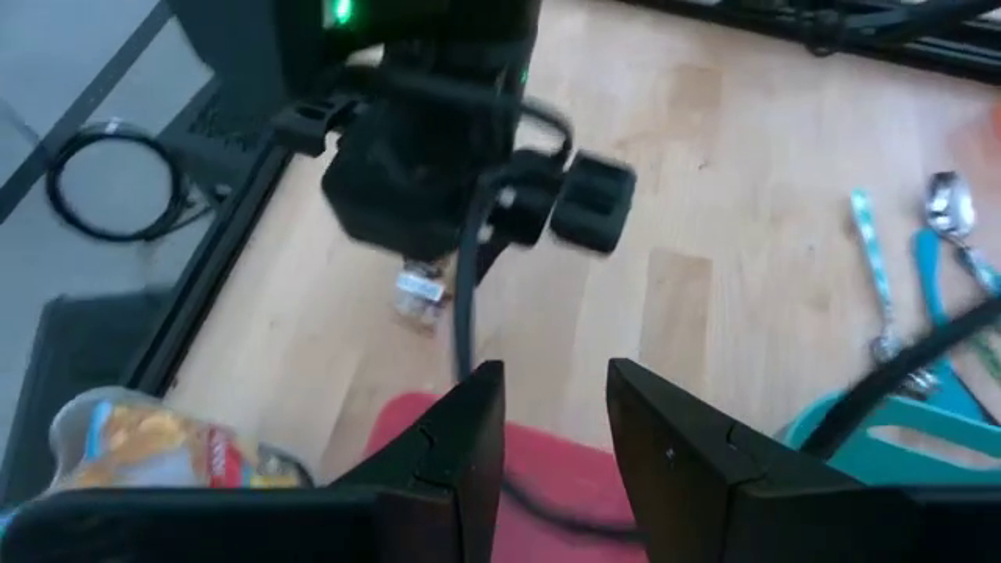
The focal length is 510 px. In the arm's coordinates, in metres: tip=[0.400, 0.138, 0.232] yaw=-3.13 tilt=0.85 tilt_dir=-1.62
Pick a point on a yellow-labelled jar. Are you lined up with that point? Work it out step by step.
Yellow-labelled jar: at (141, 446)
Going straight down, the gripper lands at: (497, 499)
Error right in the picture ≈ -0.130 m
Error up in the picture ≈ -0.001 m
Picture right, in the arm's axes = (cos(yaw), sin(yaw)) = (cos(-3.13), sin(-3.13)) = (-1.000, -0.012)
Picture up, in the arm's axes = (-sin(yaw), cos(yaw)) = (0.012, -1.000)
Move = error right × picture right + error up × picture up = -0.130 × (-1.000, -0.012) + (-0.001) × (0.012, -1.000) = (0.130, 0.003) m
Goal = tip + move = (0.400, 0.138) + (0.130, 0.003) = (0.530, 0.141) m
Length of the move = √(0.130² + 0.003²) = 0.130 m
Lined up (within 0.02 m)? 0.130 ≥ 0.02, so no
